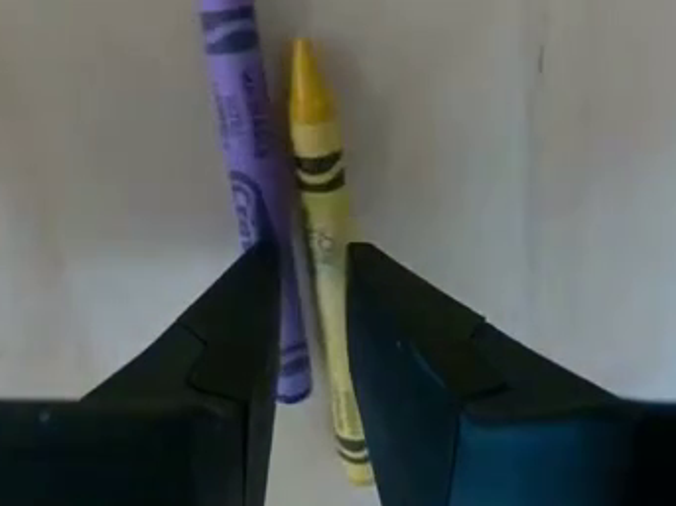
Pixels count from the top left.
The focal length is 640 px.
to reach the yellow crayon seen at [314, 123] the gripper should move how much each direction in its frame Head 0 centimetres left, 3 centimetres up and 0 centimetres forward.
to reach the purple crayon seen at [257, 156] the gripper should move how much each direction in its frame Head 1 centimetre left, 2 centimetres up and 0 centimetres forward.
